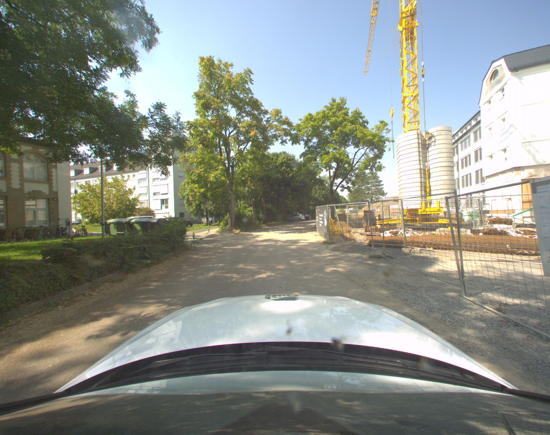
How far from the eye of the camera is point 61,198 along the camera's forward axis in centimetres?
1729

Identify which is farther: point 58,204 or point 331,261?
point 58,204

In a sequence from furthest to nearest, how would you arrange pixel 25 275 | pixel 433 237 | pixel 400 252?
pixel 433 237
pixel 400 252
pixel 25 275

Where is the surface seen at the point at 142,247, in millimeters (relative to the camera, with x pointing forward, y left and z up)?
(6195, 4121, -927)

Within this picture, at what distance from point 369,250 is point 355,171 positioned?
13.2m

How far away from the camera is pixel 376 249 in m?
8.49

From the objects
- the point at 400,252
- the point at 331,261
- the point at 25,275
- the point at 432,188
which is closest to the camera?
the point at 25,275

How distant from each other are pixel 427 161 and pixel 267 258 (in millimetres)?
12912

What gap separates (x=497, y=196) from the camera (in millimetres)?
28065

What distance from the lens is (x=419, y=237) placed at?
790 centimetres

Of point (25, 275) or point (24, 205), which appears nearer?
point (25, 275)

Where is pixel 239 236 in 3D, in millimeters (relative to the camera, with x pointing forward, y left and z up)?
(14751, 2834, -1444)

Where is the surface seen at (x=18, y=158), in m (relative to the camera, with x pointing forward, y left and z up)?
(15.34, 19.37, 4.26)

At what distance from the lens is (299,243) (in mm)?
10848

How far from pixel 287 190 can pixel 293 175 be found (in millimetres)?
2307

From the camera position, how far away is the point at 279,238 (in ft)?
43.9

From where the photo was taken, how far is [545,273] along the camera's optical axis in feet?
16.5

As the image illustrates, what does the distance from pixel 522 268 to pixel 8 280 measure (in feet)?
35.5

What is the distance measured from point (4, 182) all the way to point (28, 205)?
2.10m

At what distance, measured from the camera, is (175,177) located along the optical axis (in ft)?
147

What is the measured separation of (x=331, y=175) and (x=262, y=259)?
1780 centimetres

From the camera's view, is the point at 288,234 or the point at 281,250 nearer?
the point at 281,250

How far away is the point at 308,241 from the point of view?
11306 mm
